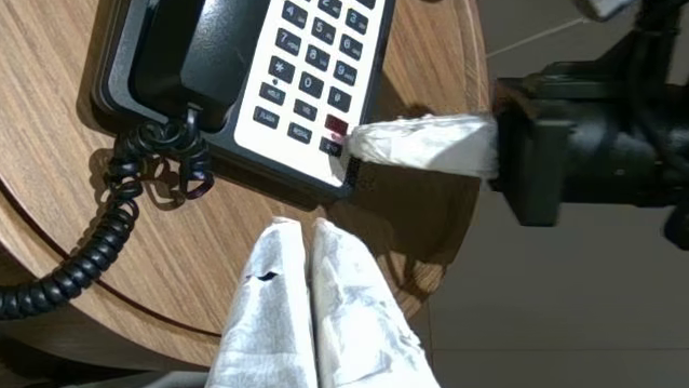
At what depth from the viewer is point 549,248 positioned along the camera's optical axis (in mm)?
1202

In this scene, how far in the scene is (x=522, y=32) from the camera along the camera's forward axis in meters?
1.270

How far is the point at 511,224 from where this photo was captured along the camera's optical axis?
125.9 centimetres

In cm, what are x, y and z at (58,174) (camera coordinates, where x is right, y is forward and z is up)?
(-13.6, 32.5, 1.0)

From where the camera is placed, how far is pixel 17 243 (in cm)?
29.9

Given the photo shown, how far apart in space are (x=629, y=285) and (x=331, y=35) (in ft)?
2.766

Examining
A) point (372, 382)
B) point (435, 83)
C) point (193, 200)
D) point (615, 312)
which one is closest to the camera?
point (372, 382)

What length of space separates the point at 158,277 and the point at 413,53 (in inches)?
10.97

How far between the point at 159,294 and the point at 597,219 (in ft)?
3.015

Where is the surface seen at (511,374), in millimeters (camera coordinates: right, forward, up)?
(288, 1241, -315)

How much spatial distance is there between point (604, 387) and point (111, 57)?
100.7 cm

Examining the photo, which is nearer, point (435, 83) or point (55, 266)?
point (55, 266)

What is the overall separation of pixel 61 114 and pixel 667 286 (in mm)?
960

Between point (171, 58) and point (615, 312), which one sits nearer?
point (171, 58)

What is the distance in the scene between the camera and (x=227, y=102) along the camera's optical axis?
0.331 m

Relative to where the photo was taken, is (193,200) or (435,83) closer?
(193,200)

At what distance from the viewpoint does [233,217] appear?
39.8cm

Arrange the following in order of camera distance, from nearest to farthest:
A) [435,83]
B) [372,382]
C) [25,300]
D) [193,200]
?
1. [372,382]
2. [25,300]
3. [193,200]
4. [435,83]

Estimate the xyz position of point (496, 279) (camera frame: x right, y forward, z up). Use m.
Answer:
(0.265, 1.278, -0.154)

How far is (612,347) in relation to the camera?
1113 millimetres

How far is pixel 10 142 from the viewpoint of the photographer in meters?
0.310

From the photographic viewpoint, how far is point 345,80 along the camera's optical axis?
419 mm

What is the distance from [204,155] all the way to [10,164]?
3.59 inches
